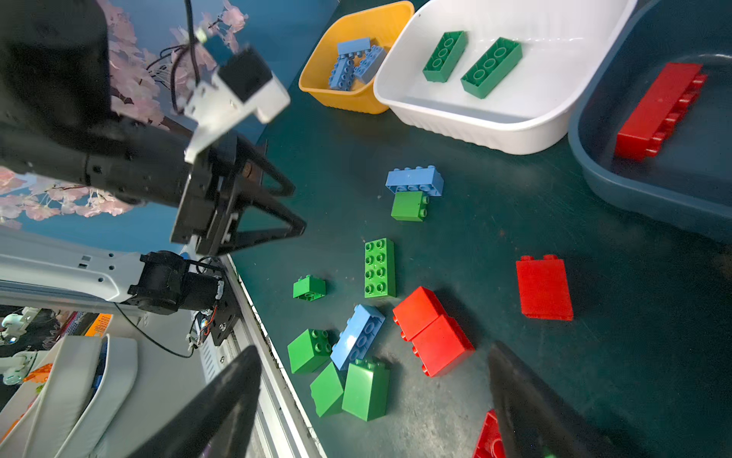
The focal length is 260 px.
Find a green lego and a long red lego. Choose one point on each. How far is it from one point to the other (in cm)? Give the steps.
Green lego: at (496, 62), depth ≈ 30.9 cm
Long red lego: at (420, 309), depth ≈ 24.2 cm
Offset in the image plane ≈ 27.4 cm
Depth offset = 30.9 - 24.2 = 6.7 cm
Total distance = sqrt(offset in the image plane^2 + depth offset^2) = sqrt(27.4^2 + 6.7^2) = 28.2 cm
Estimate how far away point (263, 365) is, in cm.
38.4
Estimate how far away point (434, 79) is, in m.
0.37
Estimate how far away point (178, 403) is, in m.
0.47
